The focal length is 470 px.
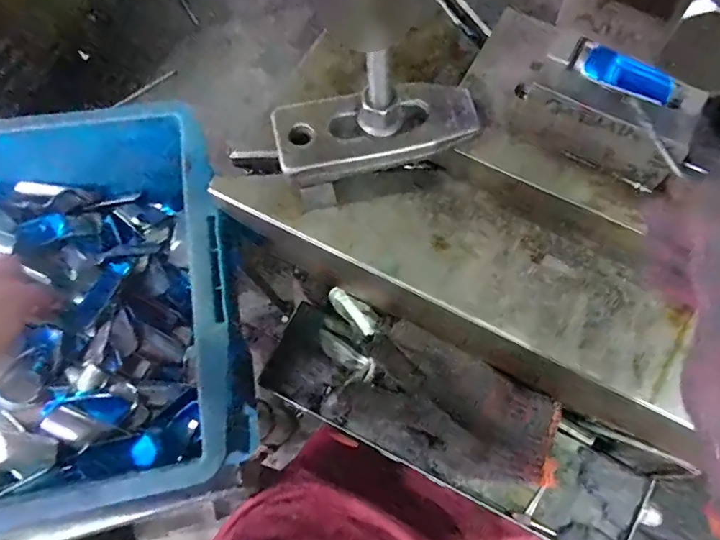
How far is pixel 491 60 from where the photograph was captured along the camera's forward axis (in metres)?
0.407

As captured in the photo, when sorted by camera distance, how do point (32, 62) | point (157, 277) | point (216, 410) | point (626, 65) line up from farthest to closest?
point (32, 62) > point (157, 277) > point (216, 410) > point (626, 65)

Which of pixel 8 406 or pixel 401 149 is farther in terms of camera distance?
pixel 8 406

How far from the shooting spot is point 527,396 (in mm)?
444

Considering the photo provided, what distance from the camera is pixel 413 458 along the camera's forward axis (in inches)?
18.43

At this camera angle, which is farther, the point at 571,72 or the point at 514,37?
the point at 514,37

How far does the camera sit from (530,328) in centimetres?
35.3

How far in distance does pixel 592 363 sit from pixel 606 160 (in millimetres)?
156

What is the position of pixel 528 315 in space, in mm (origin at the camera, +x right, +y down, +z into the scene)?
(132, 36, 357)

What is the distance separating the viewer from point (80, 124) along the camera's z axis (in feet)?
1.595

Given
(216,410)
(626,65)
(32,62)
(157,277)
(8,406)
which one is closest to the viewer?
(626,65)

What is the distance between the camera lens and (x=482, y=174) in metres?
0.396

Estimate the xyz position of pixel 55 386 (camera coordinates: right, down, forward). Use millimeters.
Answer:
(-282, 110, 466)

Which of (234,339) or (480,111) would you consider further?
(234,339)

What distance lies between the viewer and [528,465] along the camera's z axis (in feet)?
1.401

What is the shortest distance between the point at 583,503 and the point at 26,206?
25.82 inches

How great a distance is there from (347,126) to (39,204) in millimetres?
385

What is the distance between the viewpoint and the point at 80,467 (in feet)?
1.420

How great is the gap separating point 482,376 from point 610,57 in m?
0.291

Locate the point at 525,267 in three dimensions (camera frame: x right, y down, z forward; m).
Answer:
(0.134, -0.002, 0.371)

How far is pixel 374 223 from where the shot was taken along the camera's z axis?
0.394 metres

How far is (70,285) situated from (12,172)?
13.4 cm

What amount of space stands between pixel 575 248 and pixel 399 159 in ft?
0.525
